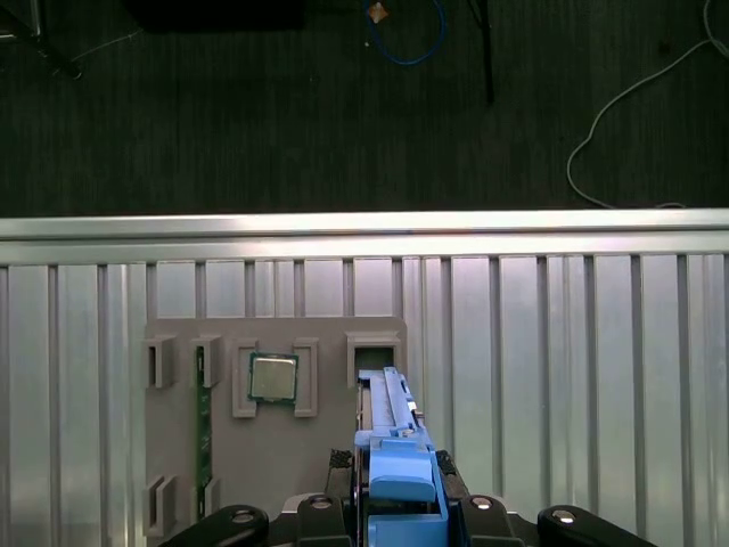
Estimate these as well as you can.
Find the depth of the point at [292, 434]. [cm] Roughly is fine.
Approximately 35 cm.
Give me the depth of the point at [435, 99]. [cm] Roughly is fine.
The point at [435, 99] sits about 120 cm away.
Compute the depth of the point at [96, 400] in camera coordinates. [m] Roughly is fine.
It's about 0.36 m away.
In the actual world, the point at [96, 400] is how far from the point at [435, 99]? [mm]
Around 1094 mm, point to point.
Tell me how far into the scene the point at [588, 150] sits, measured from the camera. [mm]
It's roughly 1204 mm from the lens.
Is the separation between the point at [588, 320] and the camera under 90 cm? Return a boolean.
true
